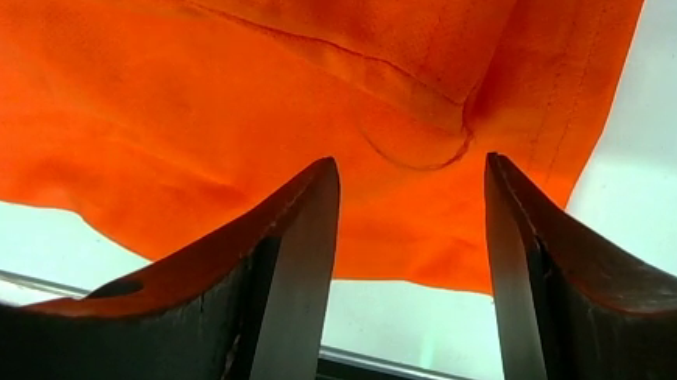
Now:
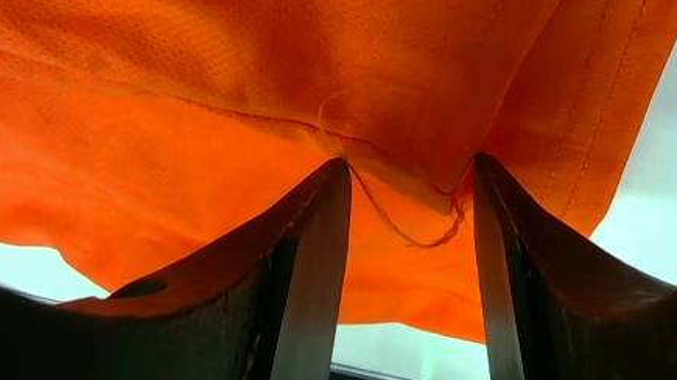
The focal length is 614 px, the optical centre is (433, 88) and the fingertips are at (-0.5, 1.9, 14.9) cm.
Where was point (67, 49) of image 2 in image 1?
out of view
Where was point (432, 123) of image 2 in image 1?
[445, 39]
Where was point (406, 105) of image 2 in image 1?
[423, 23]
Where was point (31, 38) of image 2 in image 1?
out of view
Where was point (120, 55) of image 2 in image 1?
out of view
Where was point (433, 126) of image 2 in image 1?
[446, 43]
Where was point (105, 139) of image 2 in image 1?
[139, 76]
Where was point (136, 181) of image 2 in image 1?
[164, 121]
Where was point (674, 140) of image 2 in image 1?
[661, 64]
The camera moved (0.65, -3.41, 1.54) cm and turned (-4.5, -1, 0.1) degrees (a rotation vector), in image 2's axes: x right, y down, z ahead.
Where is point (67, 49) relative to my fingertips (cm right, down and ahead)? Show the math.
In image 1: out of view, so can't triangulate
Estimated depth: about 13.1 cm
Right of the camera = (x - centre x) * depth / focal length = (67 - 433) * 13.1 / 614 = -7.8 cm
Down from the camera = (y - centre y) * depth / focal length = (49 - 88) * 13.1 / 614 = -0.8 cm
From the fingertips = (right, down, depth) - fingertips = (-7.8, -0.8, 13.1) - (-0.5, 1.9, 14.9) = (-7.3, -2.7, -1.8) cm
Between the fingers? no
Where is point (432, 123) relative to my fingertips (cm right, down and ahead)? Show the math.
In image 1: (445, 39)
Lens distortion: small
With the camera's turn undone = (445, 39) rotated by (4.5, 1, -0.1) degrees = (456, -10)
Parallax in y = -10 - 123 = -133 px
Pixels from centre = -10 - 88 = -98 px
Depth = (focal length * move down - pixels from centre * move ahead) / parallax = (614 * (-3.41) - (-98) * 1.54) / (-133) = (-2093.74 - (-150.92)) / (-133) = -1942.82 / (-133) = 14.6 cm
Right of the camera = (x - centre x) * depth / focal length = (432 - 433) * 14.6 / 614 = 0.0 cm
Down from the camera = (y - centre y) * depth / focal length = (123 - 88) * 14.6 / 614 = 0.8 cm
From the fingertips = (right, down, depth) - fingertips = (0.0, 0.8, 14.6) - (-0.5, 1.9, 14.9) = (0.5, -1.1, -0.3) cm
Between the fingers? maybe
